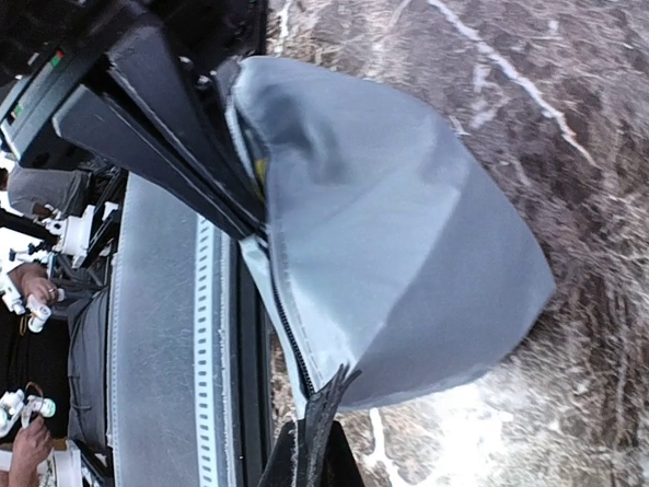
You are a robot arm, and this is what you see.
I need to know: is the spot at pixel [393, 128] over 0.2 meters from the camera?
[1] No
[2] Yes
1

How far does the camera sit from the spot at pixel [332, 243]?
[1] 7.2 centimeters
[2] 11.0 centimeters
2

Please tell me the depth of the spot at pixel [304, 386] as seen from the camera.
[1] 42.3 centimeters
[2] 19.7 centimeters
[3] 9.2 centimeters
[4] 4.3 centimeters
3

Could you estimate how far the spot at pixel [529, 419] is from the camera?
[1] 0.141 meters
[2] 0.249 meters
1

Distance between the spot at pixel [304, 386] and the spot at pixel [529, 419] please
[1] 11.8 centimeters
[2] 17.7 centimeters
1

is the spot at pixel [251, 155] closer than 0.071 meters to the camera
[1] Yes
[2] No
2

